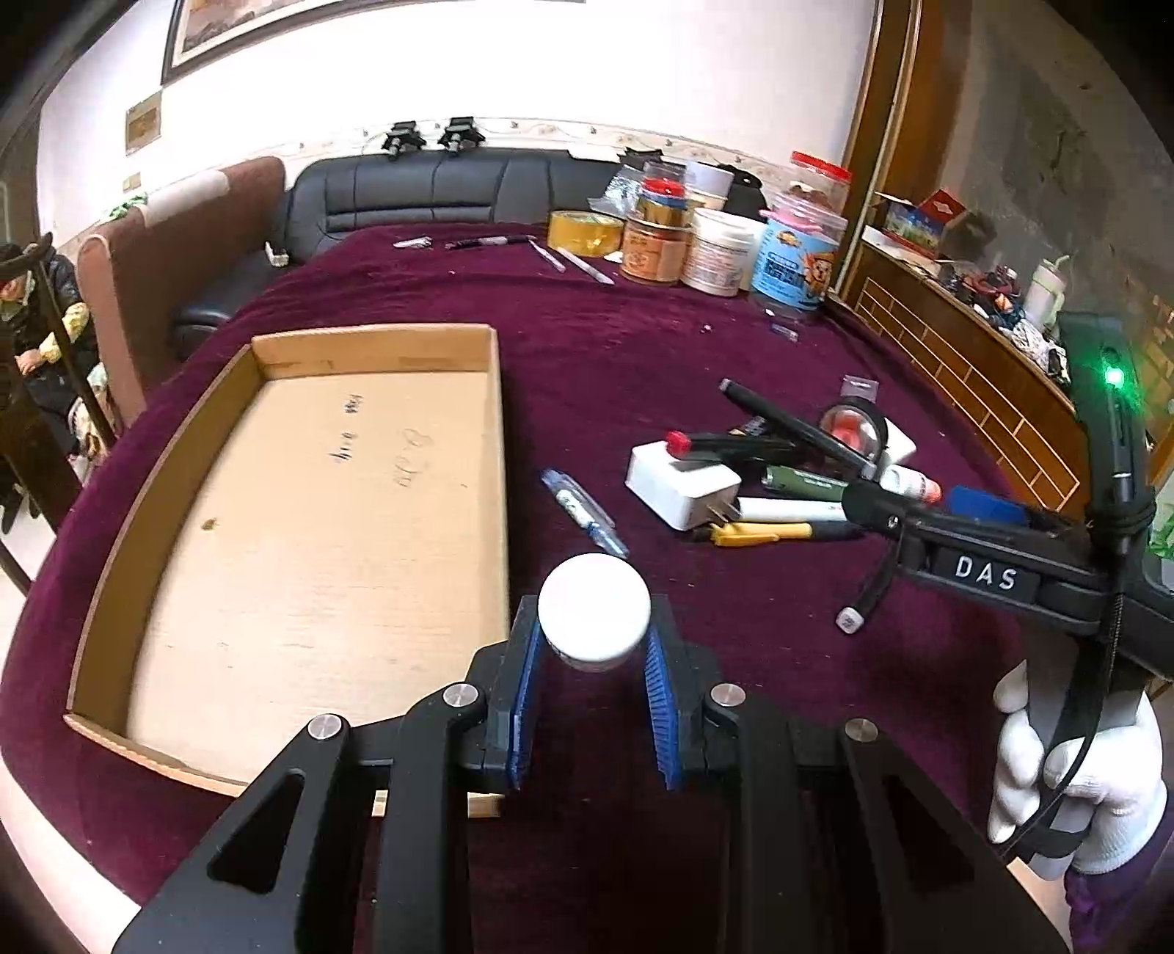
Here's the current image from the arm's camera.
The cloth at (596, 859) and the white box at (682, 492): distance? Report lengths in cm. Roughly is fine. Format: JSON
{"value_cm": 17}
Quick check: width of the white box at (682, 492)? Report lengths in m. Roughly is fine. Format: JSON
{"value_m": 0.04}
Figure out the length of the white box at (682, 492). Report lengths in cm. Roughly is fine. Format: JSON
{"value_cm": 6}
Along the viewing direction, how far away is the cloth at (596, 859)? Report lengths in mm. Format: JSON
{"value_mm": 126}
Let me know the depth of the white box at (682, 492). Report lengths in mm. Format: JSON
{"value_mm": 225}
